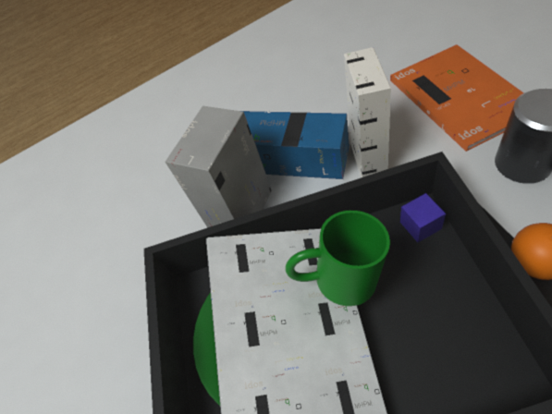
- Relative to pixel 219,241, how far back does pixel 496,82 sit?
- ~0.165 m.
- Relative to the book seen at 287,355, how far back does the box seen at 300,142 sit?
- ~0.156 m.
- What depth does the camera see pixel 190,303 at?
- ~0.544 m.
- Give the depth of pixel 453,313 relative to the camera.
- ~0.467 m.
